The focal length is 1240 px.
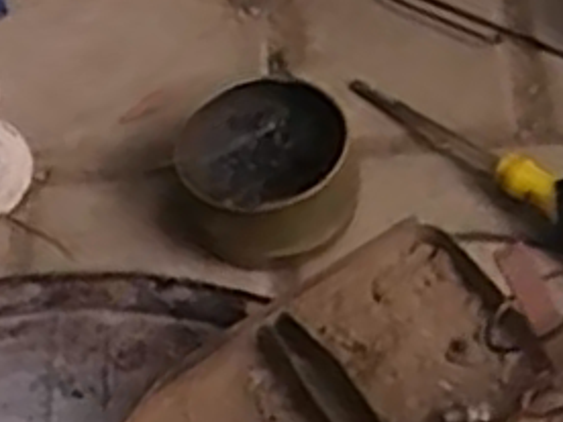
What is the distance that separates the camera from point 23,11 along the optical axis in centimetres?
53.9

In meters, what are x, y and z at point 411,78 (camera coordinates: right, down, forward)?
(0.053, -0.054, 0.502)

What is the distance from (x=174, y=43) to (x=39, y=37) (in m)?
0.06

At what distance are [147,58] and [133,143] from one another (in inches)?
1.86

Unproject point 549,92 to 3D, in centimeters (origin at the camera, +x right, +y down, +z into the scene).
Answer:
(11.0, -4.8, 50.1)

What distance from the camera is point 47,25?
535mm

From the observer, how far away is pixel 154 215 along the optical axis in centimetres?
47.5

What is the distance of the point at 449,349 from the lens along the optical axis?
0.35m

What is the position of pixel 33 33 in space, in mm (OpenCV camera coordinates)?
(-105, -75, 533)

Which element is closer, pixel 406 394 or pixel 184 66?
pixel 406 394

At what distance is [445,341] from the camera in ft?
1.15

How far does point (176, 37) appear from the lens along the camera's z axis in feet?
1.73

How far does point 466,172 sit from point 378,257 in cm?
13.0

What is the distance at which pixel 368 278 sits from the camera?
0.36 meters

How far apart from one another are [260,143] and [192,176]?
0.03 meters

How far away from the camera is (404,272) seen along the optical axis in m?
0.36

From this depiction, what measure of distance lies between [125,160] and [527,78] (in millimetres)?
167

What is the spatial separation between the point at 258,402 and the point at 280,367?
0.037 ft

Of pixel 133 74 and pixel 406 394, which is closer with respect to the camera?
pixel 406 394

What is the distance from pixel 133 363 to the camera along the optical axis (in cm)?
36.9
